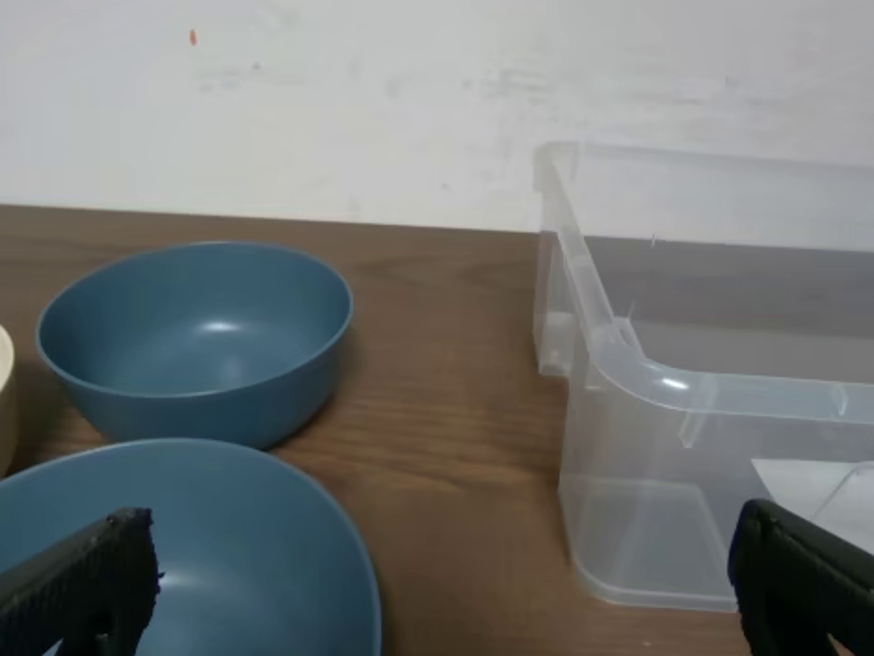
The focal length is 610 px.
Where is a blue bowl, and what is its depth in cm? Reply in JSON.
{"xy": [190, 339], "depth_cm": 40.1}
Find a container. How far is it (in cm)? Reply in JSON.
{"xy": [781, 300], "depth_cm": 45.8}
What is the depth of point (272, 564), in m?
0.25
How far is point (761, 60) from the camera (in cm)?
52.0
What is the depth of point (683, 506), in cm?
22.4
